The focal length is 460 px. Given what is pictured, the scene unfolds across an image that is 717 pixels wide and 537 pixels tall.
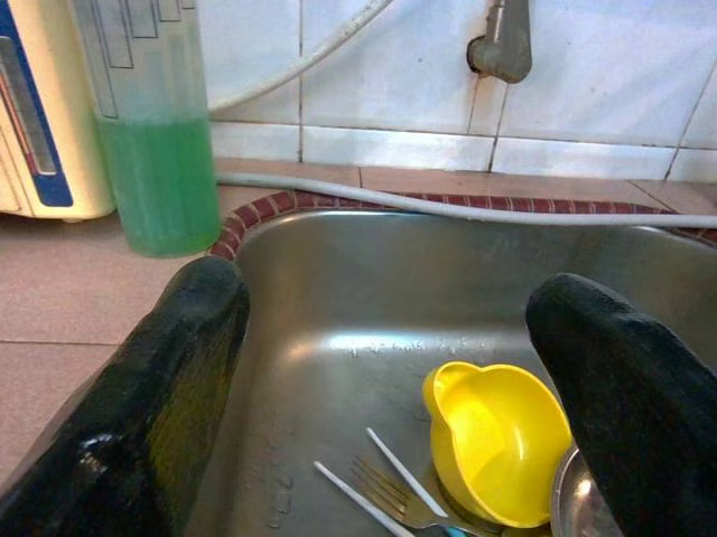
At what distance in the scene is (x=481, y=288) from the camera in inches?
16.21

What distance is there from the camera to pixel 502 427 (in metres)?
0.342

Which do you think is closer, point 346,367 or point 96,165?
point 96,165

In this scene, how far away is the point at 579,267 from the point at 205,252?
0.319 metres

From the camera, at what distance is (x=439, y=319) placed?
0.425 m

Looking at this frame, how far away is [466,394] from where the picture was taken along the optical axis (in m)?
0.334

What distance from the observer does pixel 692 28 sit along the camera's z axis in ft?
1.302

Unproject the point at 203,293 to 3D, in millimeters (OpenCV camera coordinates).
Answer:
(-29, 4, 83)

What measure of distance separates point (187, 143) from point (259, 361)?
0.170 meters

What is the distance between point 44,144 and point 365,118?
25.6 cm

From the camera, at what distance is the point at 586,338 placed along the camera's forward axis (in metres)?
0.081

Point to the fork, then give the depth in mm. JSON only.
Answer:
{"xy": [409, 507], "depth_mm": 301}

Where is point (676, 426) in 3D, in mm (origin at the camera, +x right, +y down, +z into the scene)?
(42, 21, 61)

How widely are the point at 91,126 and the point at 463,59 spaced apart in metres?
0.300

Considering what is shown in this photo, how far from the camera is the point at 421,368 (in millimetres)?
404

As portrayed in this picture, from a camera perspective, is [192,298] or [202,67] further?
[202,67]

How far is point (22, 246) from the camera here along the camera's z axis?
27.2 centimetres

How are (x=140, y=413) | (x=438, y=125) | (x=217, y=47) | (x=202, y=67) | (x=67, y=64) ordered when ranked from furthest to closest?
1. (x=438, y=125)
2. (x=217, y=47)
3. (x=202, y=67)
4. (x=67, y=64)
5. (x=140, y=413)
